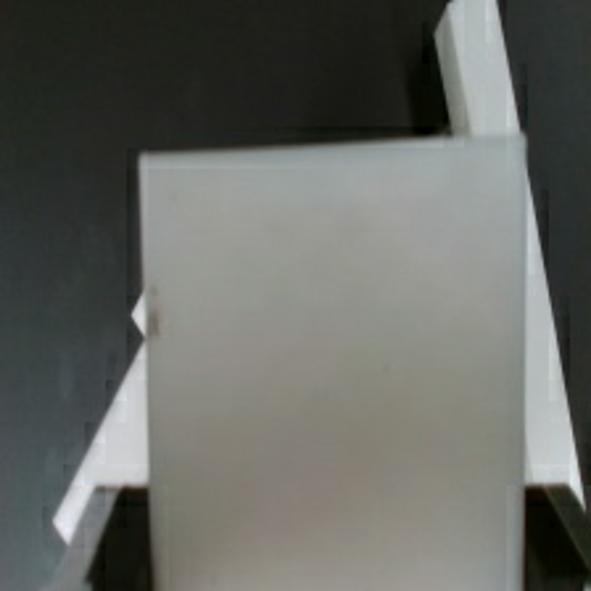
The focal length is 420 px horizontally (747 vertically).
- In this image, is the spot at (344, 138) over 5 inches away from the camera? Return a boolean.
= true
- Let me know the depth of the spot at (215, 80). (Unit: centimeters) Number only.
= 23.1
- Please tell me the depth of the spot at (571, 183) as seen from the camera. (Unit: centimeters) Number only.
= 21.3
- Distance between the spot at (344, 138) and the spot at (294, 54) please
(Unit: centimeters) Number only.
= 3.7
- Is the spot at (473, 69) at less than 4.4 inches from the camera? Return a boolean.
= false
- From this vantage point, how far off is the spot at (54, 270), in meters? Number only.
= 0.246
